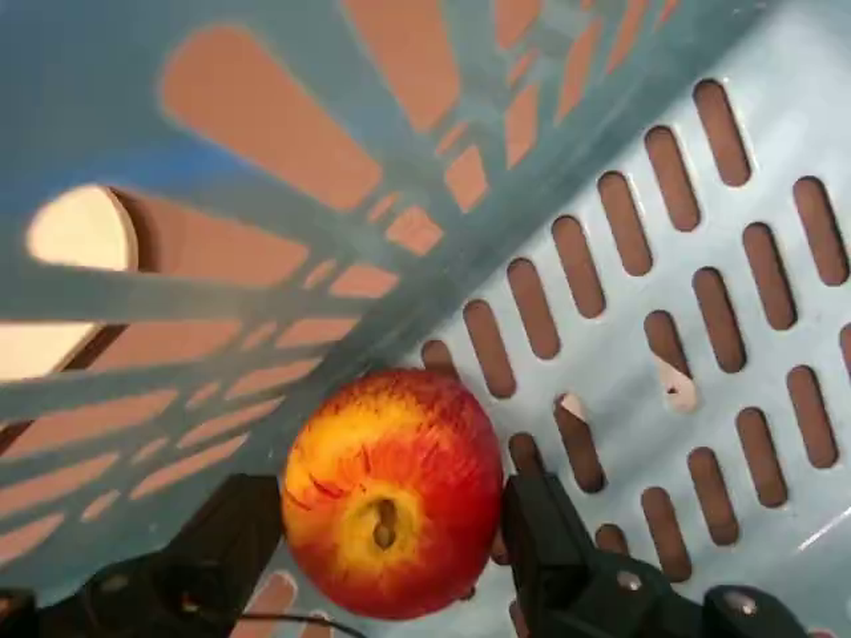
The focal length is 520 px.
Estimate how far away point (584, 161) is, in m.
0.180
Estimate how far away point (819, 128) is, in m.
0.170
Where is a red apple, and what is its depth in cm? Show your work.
Position in the image: (388, 496)
Edges: (282, 508), (500, 482)
Size in the image = √((500 − 282)² + (508 − 482)²) = 220 px
Actual size ≈ 5.5 cm
Distance from the camera = focal length × actual size / size in the image = 520 × 5.5 / 220 = 13.0 cm
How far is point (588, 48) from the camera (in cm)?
11.8
